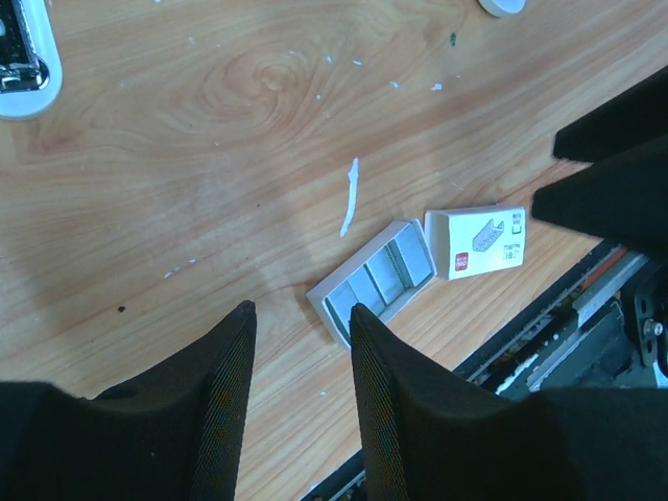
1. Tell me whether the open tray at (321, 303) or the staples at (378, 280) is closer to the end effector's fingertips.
open tray
